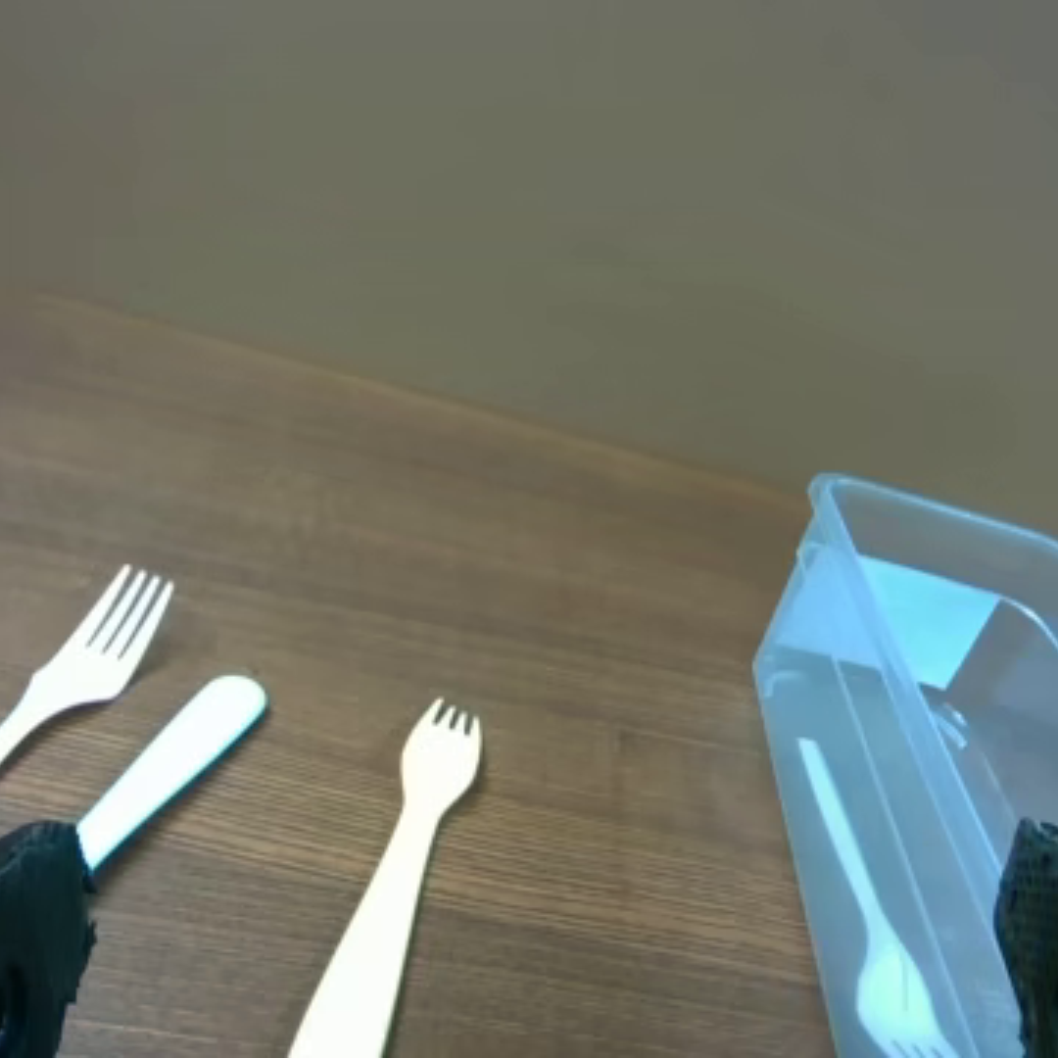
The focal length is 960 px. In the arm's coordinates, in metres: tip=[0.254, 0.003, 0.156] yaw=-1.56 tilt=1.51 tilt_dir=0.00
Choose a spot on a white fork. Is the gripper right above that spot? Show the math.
White fork: pixel (86, 674)
Going straight down, the gripper lands: below the picture
Gap right in the picture ≈ -0.116 m
Gap up in the picture ≈ 0.193 m
Picture right, in the arm's axes = (cos(yaw), sin(yaw)) = (cos(-1.56), sin(-1.56)) = (0.011, -1.000)
Picture up, in the arm's axes = (-sin(yaw), cos(yaw)) = (1.000, 0.011)
Move = gap right · picture right + gap up · picture up = -0.116 · (0.011, -1.000) + 0.193 · (1.000, 0.011) = (0.192, 0.118) m
New position = tip + move = (0.254, 0.003) + (0.192, 0.118) = (0.446, 0.121) m
Length of the move = √(0.192² + 0.118²) = 0.225 m
Lined up (within 0.02 m)? 0.225 ≥ 0.02, so no
